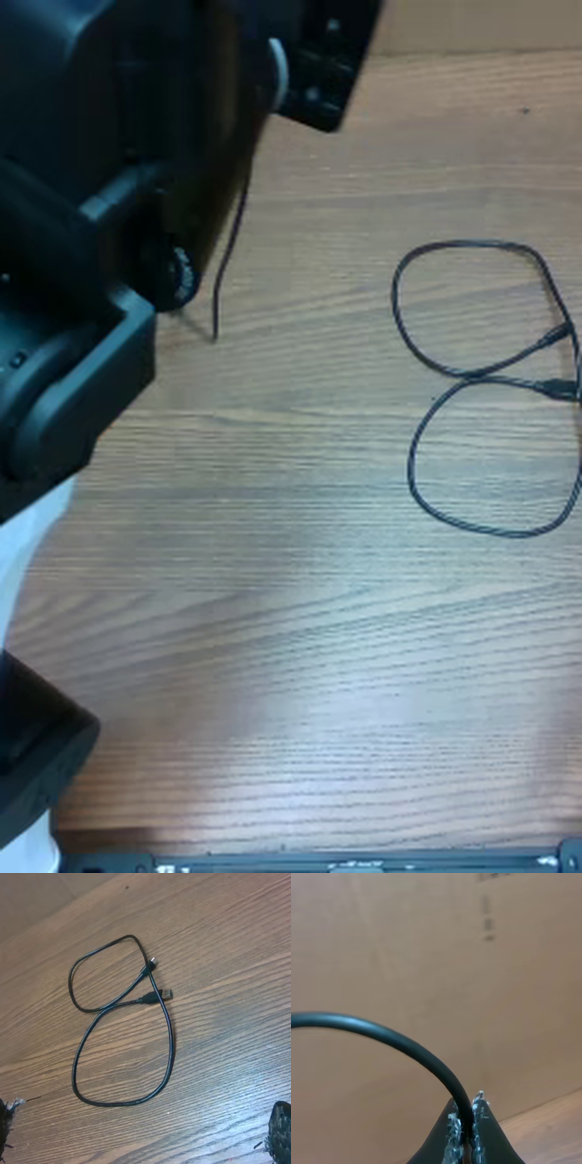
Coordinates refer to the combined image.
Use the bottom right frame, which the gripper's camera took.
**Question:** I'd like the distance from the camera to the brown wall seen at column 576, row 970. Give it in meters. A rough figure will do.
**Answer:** about 0.53m

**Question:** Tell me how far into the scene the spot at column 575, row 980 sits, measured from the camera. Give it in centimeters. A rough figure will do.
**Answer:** about 54cm

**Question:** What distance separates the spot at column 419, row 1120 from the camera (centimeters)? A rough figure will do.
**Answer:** about 65cm

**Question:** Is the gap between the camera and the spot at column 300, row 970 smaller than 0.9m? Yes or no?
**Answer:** yes

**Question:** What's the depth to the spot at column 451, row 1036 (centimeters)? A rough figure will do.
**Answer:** about 55cm

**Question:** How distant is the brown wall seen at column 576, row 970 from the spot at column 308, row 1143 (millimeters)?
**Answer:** about 692mm

